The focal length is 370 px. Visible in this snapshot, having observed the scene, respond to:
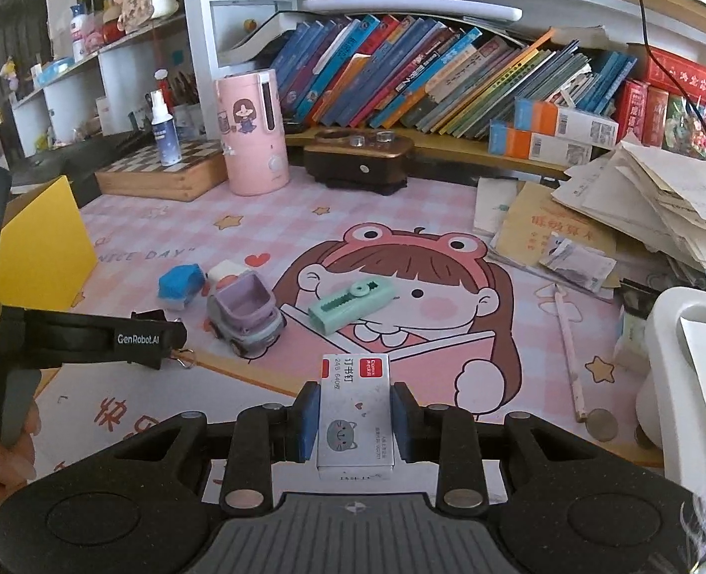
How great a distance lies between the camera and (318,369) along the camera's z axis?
0.240 m

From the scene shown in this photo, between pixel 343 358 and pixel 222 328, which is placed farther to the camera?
pixel 222 328

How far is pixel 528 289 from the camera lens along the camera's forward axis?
11.50 inches

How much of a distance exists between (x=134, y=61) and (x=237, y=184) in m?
0.660

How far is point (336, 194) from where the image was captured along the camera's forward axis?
45.4 cm

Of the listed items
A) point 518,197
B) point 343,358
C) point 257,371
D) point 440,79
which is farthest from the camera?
point 440,79

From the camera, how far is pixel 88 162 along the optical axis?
2.024 ft

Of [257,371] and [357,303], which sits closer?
[257,371]

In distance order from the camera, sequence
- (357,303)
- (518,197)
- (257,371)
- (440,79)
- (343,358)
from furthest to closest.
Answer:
(440,79) → (518,197) → (357,303) → (257,371) → (343,358)

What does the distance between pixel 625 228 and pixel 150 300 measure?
475 millimetres

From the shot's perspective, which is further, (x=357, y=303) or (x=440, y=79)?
(x=440, y=79)

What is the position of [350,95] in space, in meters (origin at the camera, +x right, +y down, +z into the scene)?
(-0.004, -0.305, 0.541)

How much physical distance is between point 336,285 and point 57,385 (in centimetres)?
25.8

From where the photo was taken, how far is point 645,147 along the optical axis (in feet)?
1.064

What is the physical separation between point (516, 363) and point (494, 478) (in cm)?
9.2

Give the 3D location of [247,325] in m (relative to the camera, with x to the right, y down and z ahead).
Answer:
(-0.069, 0.025, 0.235)

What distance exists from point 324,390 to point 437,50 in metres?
0.502

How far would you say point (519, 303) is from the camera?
279 mm

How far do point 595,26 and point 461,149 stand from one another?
13.06 inches

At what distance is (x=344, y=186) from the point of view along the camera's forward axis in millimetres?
468

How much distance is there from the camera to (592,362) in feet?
0.734

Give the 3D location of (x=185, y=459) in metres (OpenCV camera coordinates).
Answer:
(-0.034, 0.035, 0.065)

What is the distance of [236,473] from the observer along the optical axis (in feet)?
0.204
